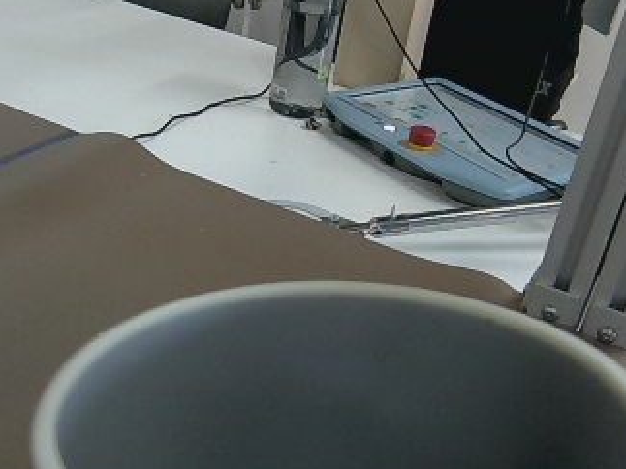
Estimate the camera's range to pixel (563, 371). Use a full sentence.
=> From where the picture was taken, pixel (563, 371) is about 5.8 in away.
i need the depth for pixel (572, 375)
Use a full sentence.
=> Pixel (572, 375) is at a depth of 5.7 in.
How far is pixel (59, 101) located from pixel (210, 334)? Use a full sentence.
=> A string stretched from pixel (59, 101) to pixel (210, 334) would measure 37.1 in.
At what distance from the camera does pixel (285, 82) appear? Use a full sentence.
=> The image puts pixel (285, 82) at a depth of 43.0 in.
What distance is pixel (210, 334) from the camera at? Use a full sentence.
=> The z-distance from the camera to pixel (210, 334) is 5.9 in.
Pixel (121, 119) — depth? Use a full sentence.
=> Measured from the camera, pixel (121, 119) is 40.1 in away.
Of pixel (59, 101) and pixel (398, 355), which one is farther from the camera? Use a full sentence.
=> Of pixel (398, 355) and pixel (59, 101), the more distant from the viewpoint is pixel (59, 101).
Any idea how far pixel (398, 355) is from pixel (563, 371)? Use a full sentence.
=> The distance separating pixel (398, 355) and pixel (563, 371) is roughly 1.1 in.
